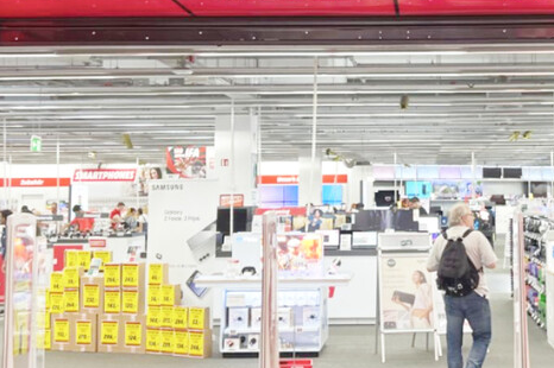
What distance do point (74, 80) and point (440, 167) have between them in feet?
69.9

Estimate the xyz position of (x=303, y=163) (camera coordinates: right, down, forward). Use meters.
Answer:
(0.82, -0.61, 20.27)

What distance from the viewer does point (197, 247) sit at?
31.8 ft

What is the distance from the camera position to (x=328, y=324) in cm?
957

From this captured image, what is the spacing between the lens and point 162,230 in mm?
9831

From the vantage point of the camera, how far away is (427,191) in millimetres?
28197

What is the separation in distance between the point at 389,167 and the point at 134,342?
21.1m

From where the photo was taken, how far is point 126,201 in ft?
76.5

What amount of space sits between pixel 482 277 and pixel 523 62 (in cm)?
486

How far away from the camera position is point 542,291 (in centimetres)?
909

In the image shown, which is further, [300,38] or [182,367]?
[182,367]

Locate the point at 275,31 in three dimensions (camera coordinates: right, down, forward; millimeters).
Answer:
(-4, -1083, 4921)

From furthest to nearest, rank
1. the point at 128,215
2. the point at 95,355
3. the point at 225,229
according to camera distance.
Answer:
1. the point at 128,215
2. the point at 225,229
3. the point at 95,355

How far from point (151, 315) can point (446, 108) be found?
8.64m

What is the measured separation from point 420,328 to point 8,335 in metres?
4.18

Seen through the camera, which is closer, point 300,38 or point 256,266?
point 300,38

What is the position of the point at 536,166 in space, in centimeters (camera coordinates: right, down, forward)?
(1267, -84, 3252)

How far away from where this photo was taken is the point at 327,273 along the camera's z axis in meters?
7.43

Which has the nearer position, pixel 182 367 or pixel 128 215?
pixel 182 367

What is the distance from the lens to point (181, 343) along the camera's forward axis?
811 centimetres

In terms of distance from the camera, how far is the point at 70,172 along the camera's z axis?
2369cm

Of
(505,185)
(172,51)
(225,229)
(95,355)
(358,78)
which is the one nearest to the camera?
(172,51)

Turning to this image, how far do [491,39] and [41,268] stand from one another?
13.0ft
